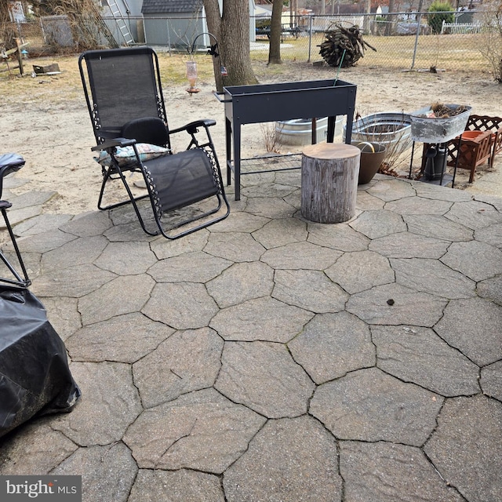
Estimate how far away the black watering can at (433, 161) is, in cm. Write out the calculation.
Edge pixels: (438, 145), (433, 180)
Physical size ≈ 35.2 cm
Size in the image = √((438 − 433)² + (180 − 145)²) = 35 px
Focal length ≈ 450 px
Distance = focal length × physical size ÷ size in the image = 450 × 35.2 ÷ 35 = 452.6 cm
